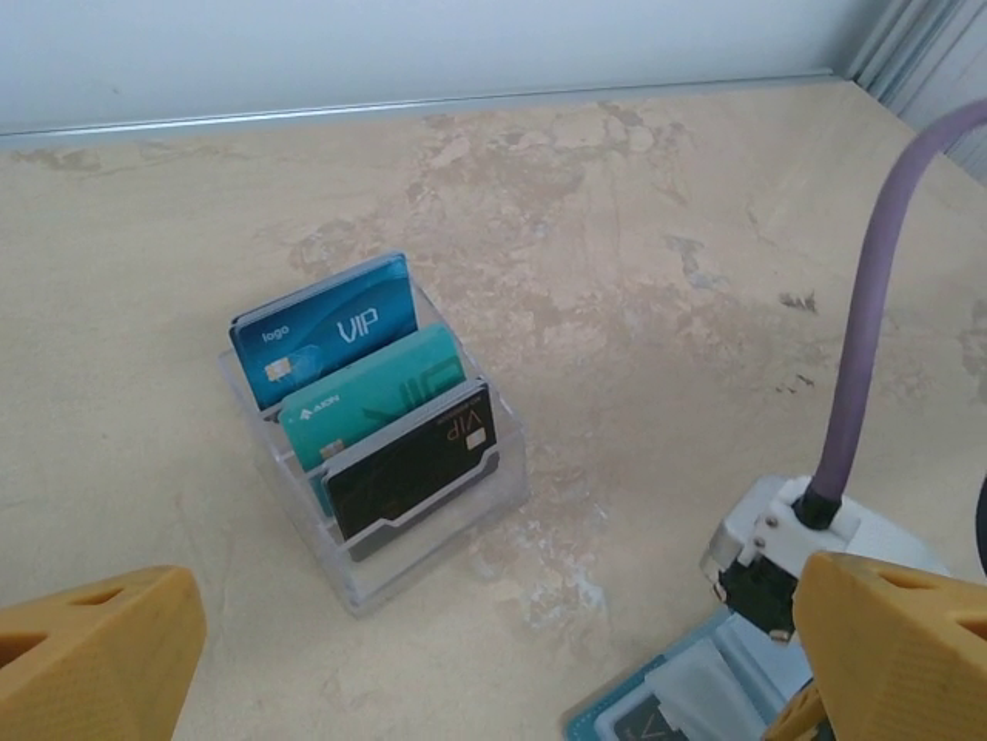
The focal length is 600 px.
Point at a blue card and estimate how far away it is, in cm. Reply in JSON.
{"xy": [310, 332], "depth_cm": 27.7}
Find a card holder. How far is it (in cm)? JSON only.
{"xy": [367, 559], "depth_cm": 27.8}
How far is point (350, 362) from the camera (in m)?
0.295
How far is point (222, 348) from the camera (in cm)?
34.0
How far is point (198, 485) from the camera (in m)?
0.291
